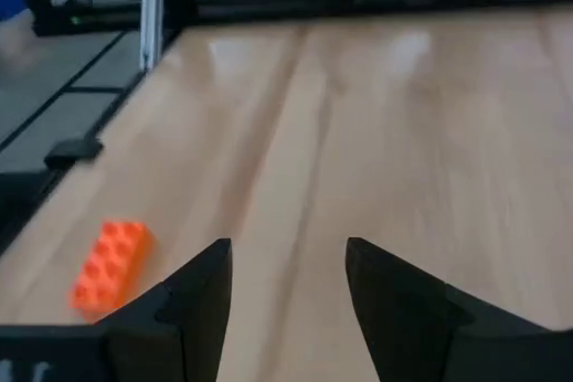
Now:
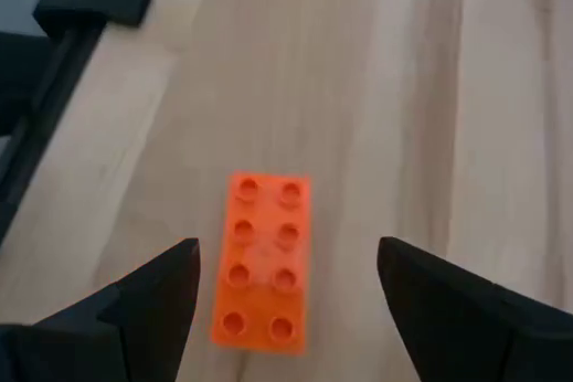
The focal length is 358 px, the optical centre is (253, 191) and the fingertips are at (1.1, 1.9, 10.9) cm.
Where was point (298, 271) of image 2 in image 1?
[123, 266]
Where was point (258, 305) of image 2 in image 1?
[96, 284]
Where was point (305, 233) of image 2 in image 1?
[131, 247]
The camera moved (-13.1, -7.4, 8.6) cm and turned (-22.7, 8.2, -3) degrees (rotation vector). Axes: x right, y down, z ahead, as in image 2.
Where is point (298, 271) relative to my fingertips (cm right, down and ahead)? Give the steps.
In image 1: (123, 266)
Lens distortion: small
Corrected for the turn = (123, 266) rotated by (22.7, -8.2, 3) degrees = (61, 113)
Shift in x = 61 - 298 = -237 px
Pixels from centre = 61 - 253 = -192 px
Depth = (focal length · move right - pixels from centre · move ahead) / shift = (358 · (-13.1) - (-192) · 8.6) / (-237) = (-4689.8 - (-1651.2)) / (-237) = -3038.6 / (-237) = 12.8 cm
Right of the camera = (x - centre x) · depth / focal length = (298 - 253) · 12.8 / 358 = 1.6 cm
Down from the camera = (y - centre y) · depth / focal length = (271 - 191) · 12.8 / 358 = 2.9 cm
From the fingertips = (right, down, depth) - fingertips = (1.6, 2.9, 12.8) - (1.1, 1.9, 10.9) = (0.5, 1.0, 1.9) cm
Would closing now pinch that exact spot? maybe
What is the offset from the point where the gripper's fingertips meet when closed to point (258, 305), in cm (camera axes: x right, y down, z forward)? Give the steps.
In image 1: (96, 284)
Lens distortion: small
Corrected for the turn = (96, 284) rotated by (22.7, -8.2, 3) degrees = (33, 131)
Shift in x = 33 - 258 = -225 px
Pixels from centre = 33 - 253 = -220 px
Depth = (focal length · move right - pixels from centre · move ahead) / shift = (358 · (-13.1) - (-220) · 8.6) / (-225) = (-4689.8 - (-1892)) / (-225) = -2797.8 / (-225) = 12.4 cm
Right of the camera = (x - centre x) · depth / focal length = (258 - 253) · 12.4 / 358 = 0.2 cm
Down from the camera = (y - centre y) · depth / focal length = (305 - 191) · 12.4 / 358 = 3.9 cm
From the fingertips = (right, down, depth) - fingertips = (0.2, 3.9, 12.4) - (1.1, 1.9, 10.9) = (-0.9, 2.0, 1.5) cm
Would closing now pinch that exact spot? no
